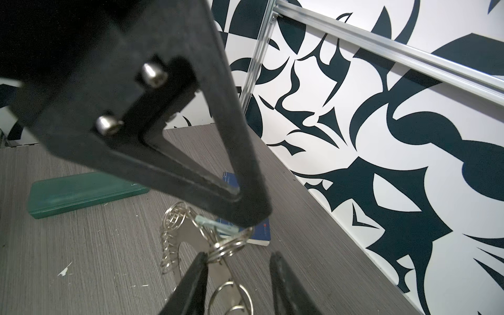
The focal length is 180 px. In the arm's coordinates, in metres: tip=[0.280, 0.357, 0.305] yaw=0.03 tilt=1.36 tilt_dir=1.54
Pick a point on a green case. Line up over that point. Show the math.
Green case: pixel (60, 195)
Where the gripper would land: (238, 260)
Error right in the picture ≈ -0.290 m
Error up in the picture ≈ 0.187 m
Picture right, in the arm's axes = (cos(yaw), sin(yaw)) = (cos(0.03), sin(0.03)) = (1.000, 0.030)
Picture up, in the arm's axes = (-sin(yaw), cos(yaw)) = (-0.030, 1.000)
Move = error right · picture right + error up · picture up = -0.290 · (1.000, 0.030) + 0.187 · (-0.030, 1.000) = (-0.296, 0.178) m
Goal = tip + move = (0.280, 0.357) + (-0.296, 0.178) = (-0.016, 0.535) m
Distance to move = √((-0.296)² + 0.178²) = 0.345 m
Lined up before the move (within 0.02 m)? 0.345 ≥ 0.02, so no
